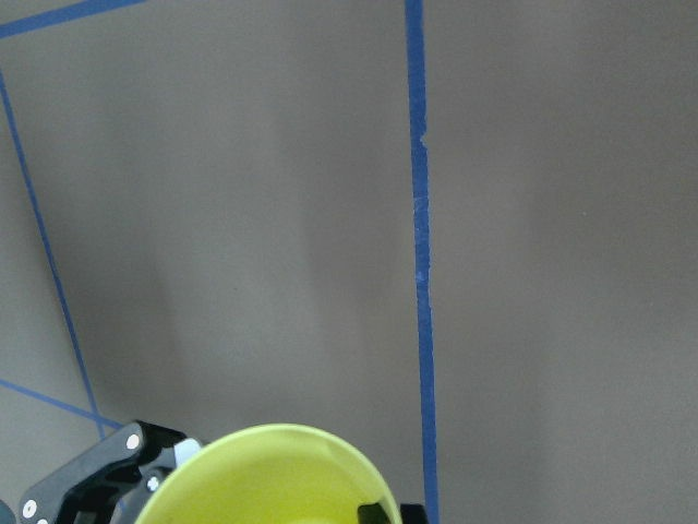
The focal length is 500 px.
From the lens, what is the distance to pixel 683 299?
244mm

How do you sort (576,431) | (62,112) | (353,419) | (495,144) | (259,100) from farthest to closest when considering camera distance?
(62,112) → (353,419) → (259,100) → (576,431) → (495,144)

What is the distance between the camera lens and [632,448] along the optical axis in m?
0.279

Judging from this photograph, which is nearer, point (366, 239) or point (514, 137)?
point (514, 137)

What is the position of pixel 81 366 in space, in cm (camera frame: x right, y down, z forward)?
(-28.4, 11.3, 53.3)

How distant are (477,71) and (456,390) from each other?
191 mm

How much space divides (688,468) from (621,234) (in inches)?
5.32

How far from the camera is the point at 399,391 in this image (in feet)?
1.124

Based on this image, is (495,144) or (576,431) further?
(576,431)

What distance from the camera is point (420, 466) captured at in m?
0.356

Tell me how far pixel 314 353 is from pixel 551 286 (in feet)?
0.572

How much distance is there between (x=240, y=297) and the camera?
1.269ft

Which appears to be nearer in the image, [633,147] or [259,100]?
[633,147]

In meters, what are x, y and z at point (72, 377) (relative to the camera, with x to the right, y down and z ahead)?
(-0.301, 0.127, 0.546)

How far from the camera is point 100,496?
0.673 ft

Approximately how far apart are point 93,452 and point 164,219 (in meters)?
0.228

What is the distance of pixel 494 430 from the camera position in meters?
0.318

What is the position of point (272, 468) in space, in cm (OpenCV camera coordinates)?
(-2.8, 7.5, 18.0)

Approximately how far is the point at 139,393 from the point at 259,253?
0.239 metres

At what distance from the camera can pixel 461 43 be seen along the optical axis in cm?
25.3

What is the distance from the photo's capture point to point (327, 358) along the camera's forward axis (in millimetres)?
364

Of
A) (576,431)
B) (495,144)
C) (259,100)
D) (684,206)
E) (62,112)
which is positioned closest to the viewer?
(684,206)

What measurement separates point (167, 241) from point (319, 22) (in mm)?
214
